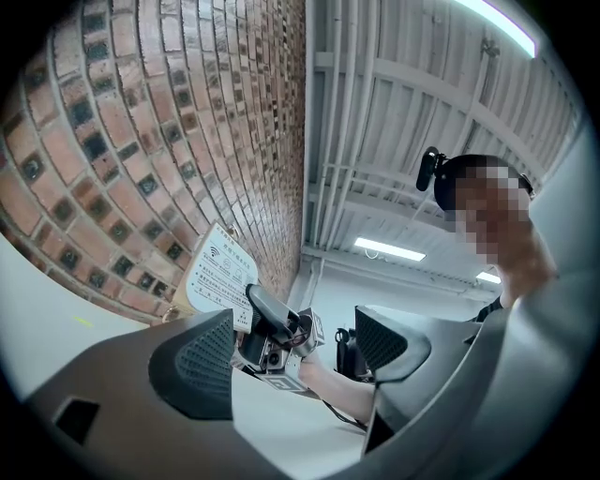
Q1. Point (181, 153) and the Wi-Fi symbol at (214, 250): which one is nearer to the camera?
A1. The Wi-Fi symbol at (214, 250).

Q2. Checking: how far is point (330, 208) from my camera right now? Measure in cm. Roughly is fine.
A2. Its depth is about 197 cm.

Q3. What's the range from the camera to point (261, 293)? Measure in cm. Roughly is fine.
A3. Maybe 20 cm.

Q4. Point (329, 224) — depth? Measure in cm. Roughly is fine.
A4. Looks like 230 cm.

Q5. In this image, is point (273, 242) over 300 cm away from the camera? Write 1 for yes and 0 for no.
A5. 0

